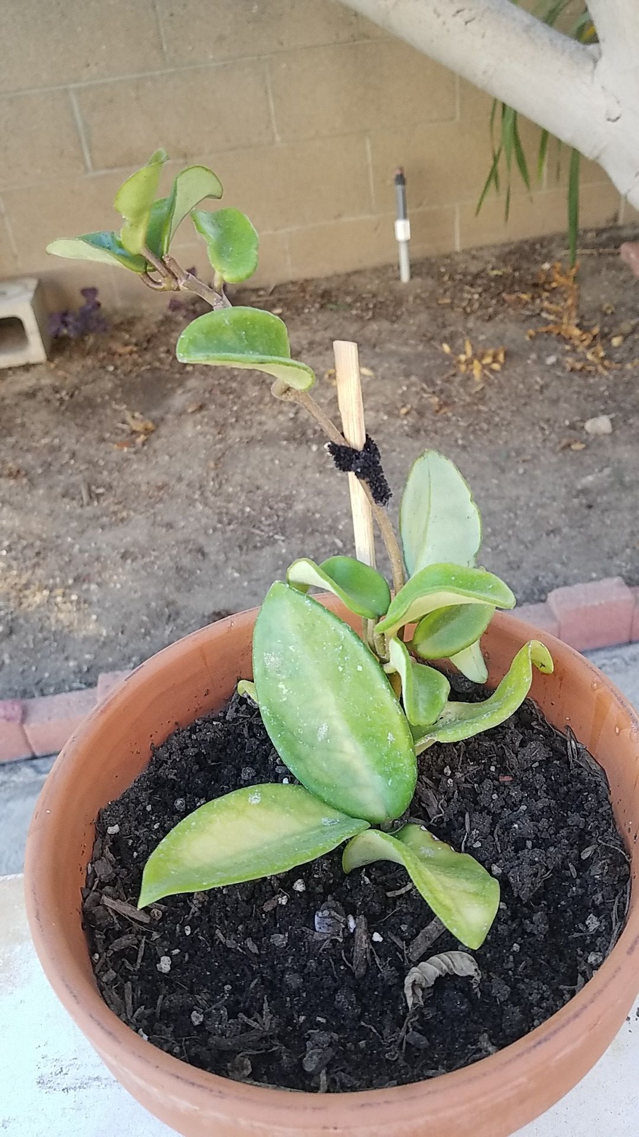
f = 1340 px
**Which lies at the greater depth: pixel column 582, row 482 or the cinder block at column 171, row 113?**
the cinder block at column 171, row 113

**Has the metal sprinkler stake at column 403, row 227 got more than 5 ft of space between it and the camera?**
yes

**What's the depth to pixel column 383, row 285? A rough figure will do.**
10 ft

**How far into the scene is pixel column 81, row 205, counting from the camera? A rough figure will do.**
9 ft

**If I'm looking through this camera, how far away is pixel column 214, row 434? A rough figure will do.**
8 ft

